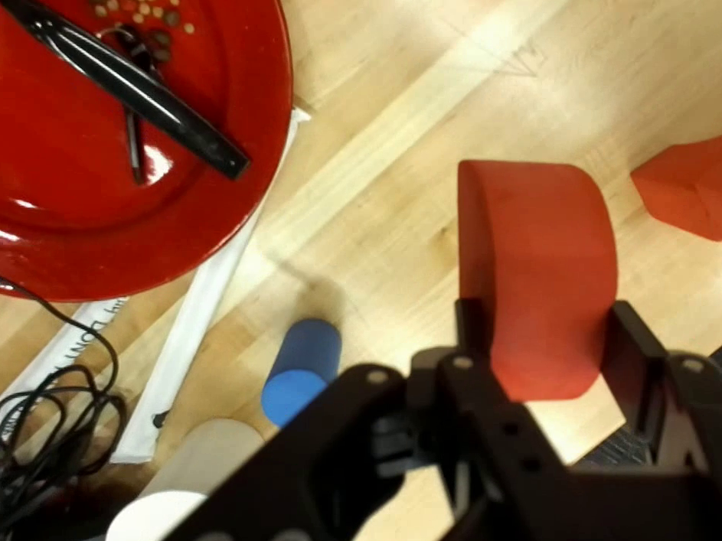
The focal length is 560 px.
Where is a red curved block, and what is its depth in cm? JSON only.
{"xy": [550, 246], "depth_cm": 16.0}
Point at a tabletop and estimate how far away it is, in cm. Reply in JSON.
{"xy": [382, 190], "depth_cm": 36.3}
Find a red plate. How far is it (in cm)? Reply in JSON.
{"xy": [31, 169], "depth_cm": 33.1}
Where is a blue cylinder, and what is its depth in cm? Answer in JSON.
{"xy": [302, 371], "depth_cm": 30.9}
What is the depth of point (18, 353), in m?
0.37
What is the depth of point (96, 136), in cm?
32.9
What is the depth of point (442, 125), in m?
0.35
